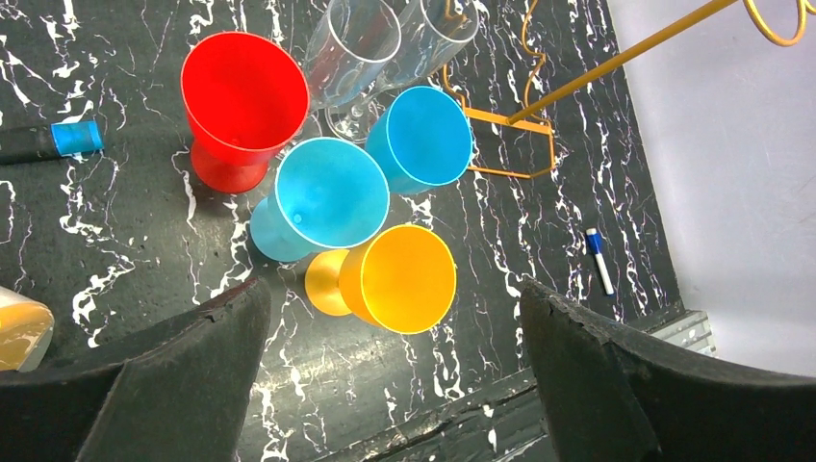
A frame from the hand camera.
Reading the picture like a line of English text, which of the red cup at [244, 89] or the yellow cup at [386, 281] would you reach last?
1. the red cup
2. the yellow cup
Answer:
2. the yellow cup
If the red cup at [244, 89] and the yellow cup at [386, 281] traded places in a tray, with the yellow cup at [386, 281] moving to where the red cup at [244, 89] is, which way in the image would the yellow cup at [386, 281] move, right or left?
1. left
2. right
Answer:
1. left
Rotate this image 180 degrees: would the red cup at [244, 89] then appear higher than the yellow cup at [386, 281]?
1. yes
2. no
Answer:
2. no
